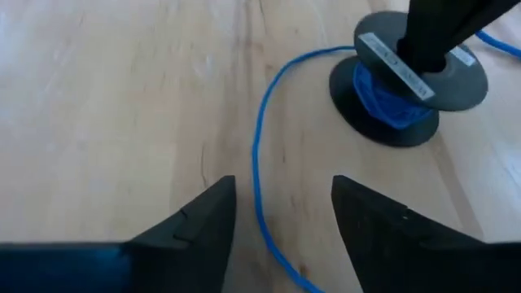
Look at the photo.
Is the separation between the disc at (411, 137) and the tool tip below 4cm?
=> No.
